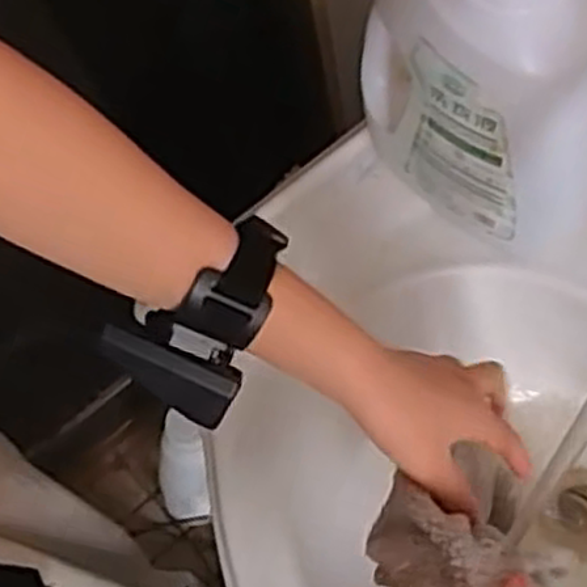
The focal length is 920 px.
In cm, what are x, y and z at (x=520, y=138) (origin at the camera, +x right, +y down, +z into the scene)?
(12.2, -8.4, 48.2)

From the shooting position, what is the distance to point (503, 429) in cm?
50.5

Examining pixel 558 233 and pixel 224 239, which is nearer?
pixel 224 239

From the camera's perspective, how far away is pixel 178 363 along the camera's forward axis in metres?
0.439

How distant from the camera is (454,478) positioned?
0.474 m

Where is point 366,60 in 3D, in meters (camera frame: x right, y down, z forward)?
(0.048, -0.150, 0.590)

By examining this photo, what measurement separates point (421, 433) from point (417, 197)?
242mm

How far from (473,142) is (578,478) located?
0.298 metres

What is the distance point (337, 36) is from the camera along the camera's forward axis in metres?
0.925

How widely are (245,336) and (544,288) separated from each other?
0.890 feet

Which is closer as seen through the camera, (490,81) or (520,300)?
(490,81)

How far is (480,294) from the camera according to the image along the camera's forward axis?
0.632 meters

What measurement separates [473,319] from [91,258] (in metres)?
0.324

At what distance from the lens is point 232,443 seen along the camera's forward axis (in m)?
0.567

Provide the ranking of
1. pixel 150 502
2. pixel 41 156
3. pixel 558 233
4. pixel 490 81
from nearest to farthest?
pixel 41 156 → pixel 490 81 → pixel 558 233 → pixel 150 502

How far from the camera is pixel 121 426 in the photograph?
1.342 meters

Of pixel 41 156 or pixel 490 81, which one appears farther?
pixel 490 81

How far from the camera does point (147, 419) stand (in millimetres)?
1353

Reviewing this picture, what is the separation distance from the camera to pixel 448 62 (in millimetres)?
466

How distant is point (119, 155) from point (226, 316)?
8.2 cm

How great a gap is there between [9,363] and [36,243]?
3.188 ft

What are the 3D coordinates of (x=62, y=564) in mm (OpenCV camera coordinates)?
(-147, 175, 619)

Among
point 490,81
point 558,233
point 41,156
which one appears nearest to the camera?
point 41,156
